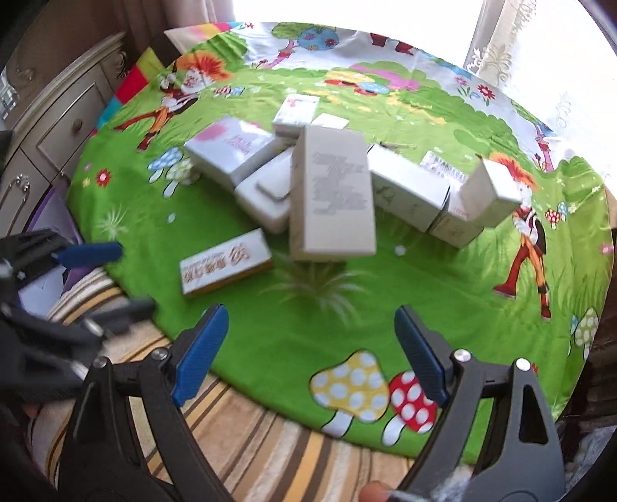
closest to lens, the point at (187, 290) or the point at (229, 101) ... The point at (187, 290)
the gold-lettered carton at (225, 266) camera range ... 18.1cm
camera-nearest of the point at (300, 92) and the point at (509, 201) ... The point at (509, 201)
the point at (383, 330) z distance from camera ... 17.4cm
